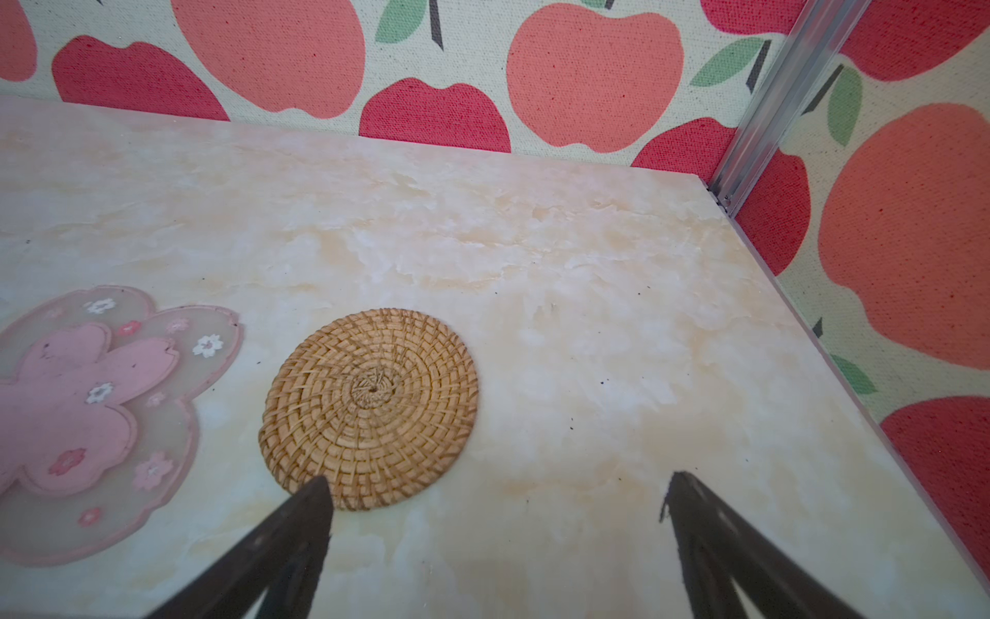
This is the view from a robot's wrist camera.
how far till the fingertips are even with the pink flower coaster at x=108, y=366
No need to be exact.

In the pointing direction, the distance still to close between the jaws and the pink flower coaster at x=108, y=366 is 9 centimeters.

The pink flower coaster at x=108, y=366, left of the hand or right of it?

To line up with the pink flower coaster at x=108, y=366, the gripper must shift left.

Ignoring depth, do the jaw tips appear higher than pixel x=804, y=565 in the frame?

Yes.

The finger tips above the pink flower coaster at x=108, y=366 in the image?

No.

